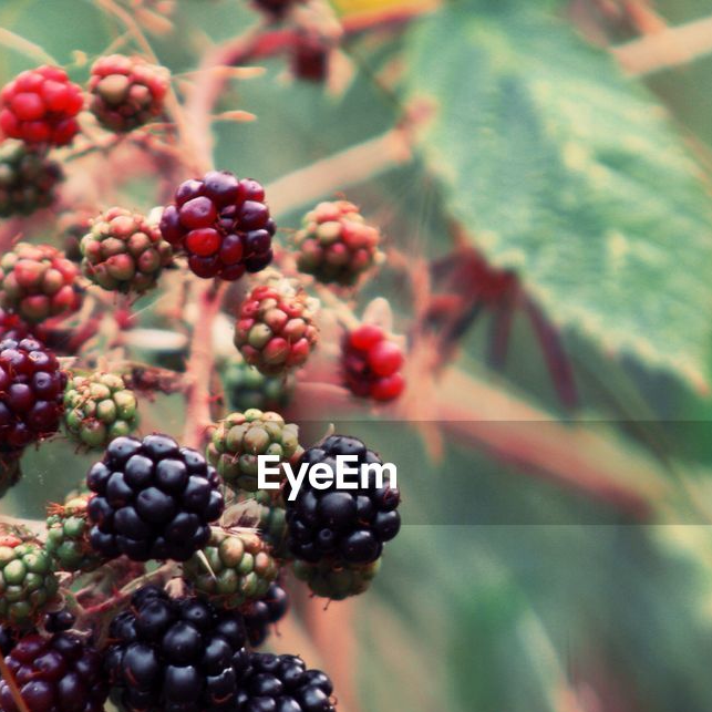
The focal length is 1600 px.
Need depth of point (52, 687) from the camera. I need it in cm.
18.6
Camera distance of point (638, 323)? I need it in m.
0.248
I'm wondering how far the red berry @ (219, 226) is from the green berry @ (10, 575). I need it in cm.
4.8
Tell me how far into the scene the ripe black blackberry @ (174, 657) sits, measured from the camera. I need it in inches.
7.2
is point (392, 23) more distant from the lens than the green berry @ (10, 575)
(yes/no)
Yes
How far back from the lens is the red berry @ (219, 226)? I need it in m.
0.194
